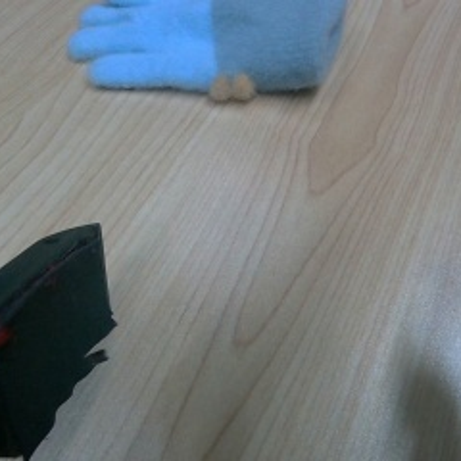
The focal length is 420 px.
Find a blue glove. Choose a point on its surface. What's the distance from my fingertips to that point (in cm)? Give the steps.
Where the fingertips would meet: at (299, 254), depth ≈ 11.2 cm
Blue glove: at (158, 43), depth ≈ 18.5 cm
Forward = object depth − fingertip depth = 18.5 − 11.2 = 7.3 cm
Right of the fingertips ≈ -5.6 cm
Down from the fingertips ≈ -9.0 cm
Straight-line distance = √(forward² + right² + down²) = √(7.3² + (-5.6)² + (-9.0)²) = 12.9 cm
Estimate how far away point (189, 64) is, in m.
0.175
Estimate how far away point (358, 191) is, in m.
0.145
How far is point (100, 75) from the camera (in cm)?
18.2
